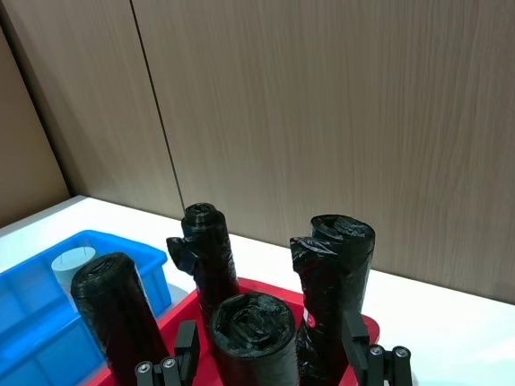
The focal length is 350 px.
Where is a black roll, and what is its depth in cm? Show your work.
Pixel: (252, 325)
Edges: (214, 353), (295, 342)
Span in pixels = sqrt((295 - 214)**2 + (353 - 342)**2) = 82 px
Physical span ~ 3.9 cm
Depth = focal length * physical span / span in pixels = 350 * 3.9 / 82 = 16.6 cm
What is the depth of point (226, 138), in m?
0.513
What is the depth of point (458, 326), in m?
0.362
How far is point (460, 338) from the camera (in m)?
0.348
